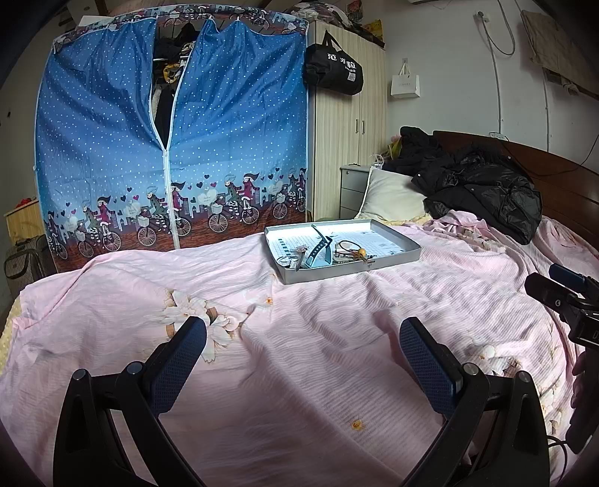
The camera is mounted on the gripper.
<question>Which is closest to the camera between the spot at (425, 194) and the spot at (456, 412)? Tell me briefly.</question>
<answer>That's the spot at (456, 412).</answer>
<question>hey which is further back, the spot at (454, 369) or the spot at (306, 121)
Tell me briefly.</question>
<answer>The spot at (306, 121) lies farther out.</answer>
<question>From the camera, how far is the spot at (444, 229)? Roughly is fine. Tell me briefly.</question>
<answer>Close to 30 inches.</answer>
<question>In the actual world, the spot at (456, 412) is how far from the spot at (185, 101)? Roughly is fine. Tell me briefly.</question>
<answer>The distance is about 48 inches.</answer>
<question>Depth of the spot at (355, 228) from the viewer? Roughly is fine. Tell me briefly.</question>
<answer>Maybe 28 inches.</answer>
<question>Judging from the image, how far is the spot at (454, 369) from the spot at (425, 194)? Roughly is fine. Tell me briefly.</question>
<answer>Around 41 inches, point to point.</answer>
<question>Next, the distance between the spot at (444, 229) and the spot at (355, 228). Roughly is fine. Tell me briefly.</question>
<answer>Roughly 15 inches in a straight line.</answer>
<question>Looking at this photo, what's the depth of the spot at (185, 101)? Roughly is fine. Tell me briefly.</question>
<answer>31 inches from the camera.</answer>
